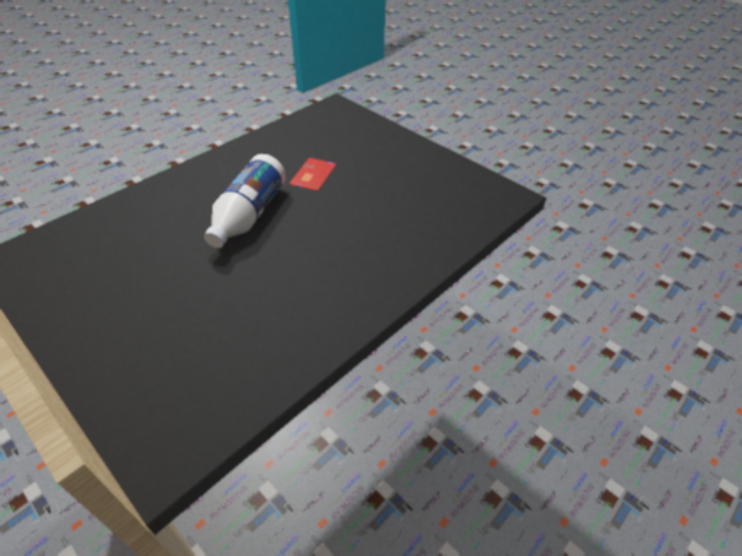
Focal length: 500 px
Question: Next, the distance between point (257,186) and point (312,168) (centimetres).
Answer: 16.1

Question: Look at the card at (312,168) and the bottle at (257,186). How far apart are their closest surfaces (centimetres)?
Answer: 2.1

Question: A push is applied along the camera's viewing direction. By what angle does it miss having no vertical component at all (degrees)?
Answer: 47

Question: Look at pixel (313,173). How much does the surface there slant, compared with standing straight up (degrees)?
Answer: 90

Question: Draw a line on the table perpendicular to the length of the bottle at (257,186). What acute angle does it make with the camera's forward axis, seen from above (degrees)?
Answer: 72

